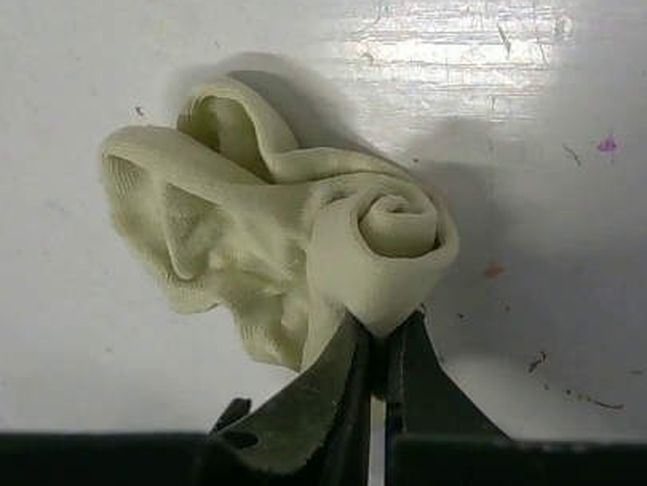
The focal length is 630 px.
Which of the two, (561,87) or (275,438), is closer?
(275,438)

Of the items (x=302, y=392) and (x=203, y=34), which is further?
(x=203, y=34)

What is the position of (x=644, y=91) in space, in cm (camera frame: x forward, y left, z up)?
(9.8, -5.3, 2.5)

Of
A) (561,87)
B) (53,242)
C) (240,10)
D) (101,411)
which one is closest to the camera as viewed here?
(561,87)

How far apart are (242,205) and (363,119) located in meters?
0.033

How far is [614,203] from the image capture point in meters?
0.112

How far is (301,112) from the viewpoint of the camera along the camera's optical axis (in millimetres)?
144

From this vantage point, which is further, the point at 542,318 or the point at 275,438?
the point at 542,318

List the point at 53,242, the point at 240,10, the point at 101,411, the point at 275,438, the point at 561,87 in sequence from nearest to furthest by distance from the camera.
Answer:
the point at 275,438 → the point at 561,87 → the point at 240,10 → the point at 53,242 → the point at 101,411

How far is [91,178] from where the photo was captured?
210 millimetres

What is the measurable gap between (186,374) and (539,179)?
0.595 feet

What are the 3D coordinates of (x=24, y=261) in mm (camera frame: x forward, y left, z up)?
(280, 123, -8)

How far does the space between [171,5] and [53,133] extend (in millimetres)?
80

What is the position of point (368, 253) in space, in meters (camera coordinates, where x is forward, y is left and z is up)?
(0.121, -0.009, -0.002)

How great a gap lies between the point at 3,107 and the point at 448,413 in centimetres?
18.9

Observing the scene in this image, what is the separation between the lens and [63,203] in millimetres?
231

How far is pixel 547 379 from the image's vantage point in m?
0.147

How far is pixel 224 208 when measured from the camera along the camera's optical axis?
0.147m

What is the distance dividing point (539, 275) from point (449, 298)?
26 millimetres

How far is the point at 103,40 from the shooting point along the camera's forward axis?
16.8 centimetres

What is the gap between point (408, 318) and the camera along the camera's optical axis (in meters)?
0.132

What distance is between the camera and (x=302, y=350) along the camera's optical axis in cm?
16.9

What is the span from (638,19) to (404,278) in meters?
0.060
